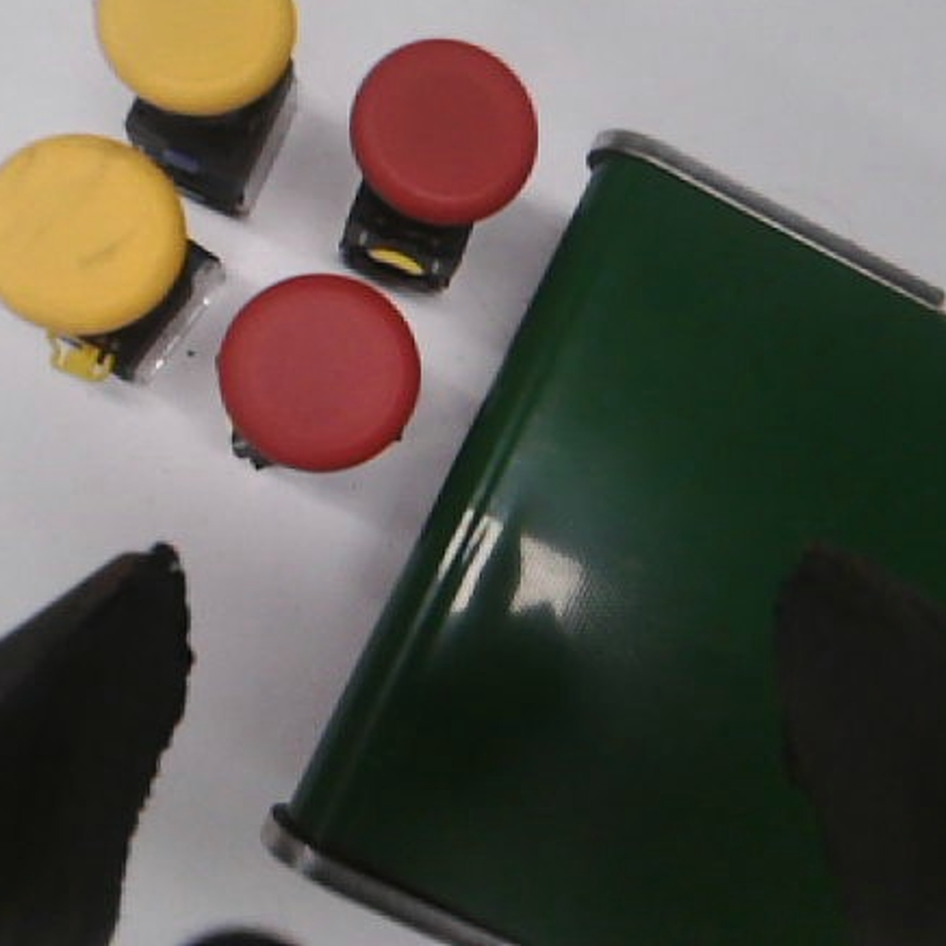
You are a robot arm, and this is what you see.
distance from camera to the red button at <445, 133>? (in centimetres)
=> 21.3
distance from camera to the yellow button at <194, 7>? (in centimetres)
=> 20.8
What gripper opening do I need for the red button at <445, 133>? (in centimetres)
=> 3.7
